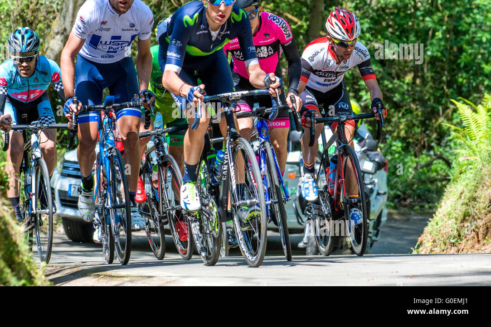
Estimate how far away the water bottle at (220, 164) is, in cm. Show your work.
Endpoints: (221, 149), (217, 182)
Physical span ≈ 29.3 cm
Span in the image = √((221 - 217)² + (182 - 149)²) = 33 px
Focal length ≈ 1350 px
Distance = focal length × physical span / span in the image = 1350 × 29.3 / 33 = 1198.6 cm
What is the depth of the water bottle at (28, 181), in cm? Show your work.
Endpoints: (27, 171), (29, 196)
Physical span ≈ 27.8 cm
Span in the image = √((29 - 27)² + (196 - 171)²) = 25 px
Distance = focal length × physical span / span in the image = 1350 × 27.8 / 25 = 1501.2 cm
